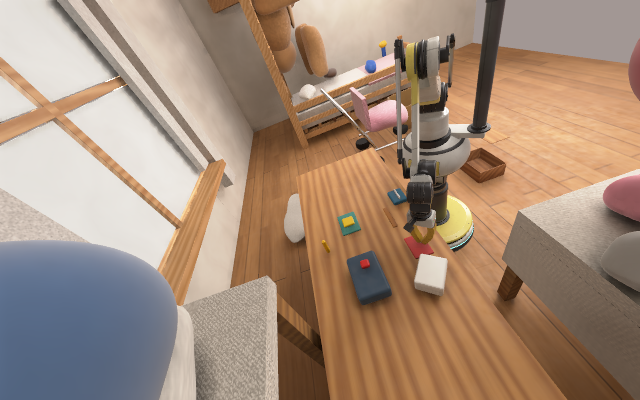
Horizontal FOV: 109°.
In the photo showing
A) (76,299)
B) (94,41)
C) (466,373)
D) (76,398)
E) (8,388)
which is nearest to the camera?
(8,388)

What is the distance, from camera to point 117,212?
1.168 m

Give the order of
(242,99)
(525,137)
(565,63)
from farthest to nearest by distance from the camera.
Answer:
1. (242,99)
2. (565,63)
3. (525,137)

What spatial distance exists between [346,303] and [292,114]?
2736mm

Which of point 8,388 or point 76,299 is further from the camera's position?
point 76,299

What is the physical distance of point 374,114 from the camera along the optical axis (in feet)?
7.844

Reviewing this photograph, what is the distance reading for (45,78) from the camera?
1066 mm

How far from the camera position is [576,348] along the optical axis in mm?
1076

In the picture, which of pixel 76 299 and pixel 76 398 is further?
pixel 76 299

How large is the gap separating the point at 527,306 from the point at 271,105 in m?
4.458

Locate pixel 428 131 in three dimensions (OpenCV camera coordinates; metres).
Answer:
(0.495, -0.312, 1.041)

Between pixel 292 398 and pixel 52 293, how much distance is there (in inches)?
58.37

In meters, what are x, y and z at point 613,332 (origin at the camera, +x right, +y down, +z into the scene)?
(0.912, 0.412, 0.710)

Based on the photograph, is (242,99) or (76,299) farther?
(242,99)

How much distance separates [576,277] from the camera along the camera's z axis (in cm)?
76.6

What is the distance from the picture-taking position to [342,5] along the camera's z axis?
363.1 centimetres

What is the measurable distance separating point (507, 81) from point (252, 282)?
3876 mm

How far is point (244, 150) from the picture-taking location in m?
3.709

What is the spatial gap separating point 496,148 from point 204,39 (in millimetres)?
4307

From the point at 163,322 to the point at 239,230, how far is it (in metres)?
2.289

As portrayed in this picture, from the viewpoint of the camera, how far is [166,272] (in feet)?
4.137

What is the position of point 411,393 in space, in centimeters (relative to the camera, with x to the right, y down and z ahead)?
(24.8, 52.5, 61.9)

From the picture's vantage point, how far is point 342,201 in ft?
4.112
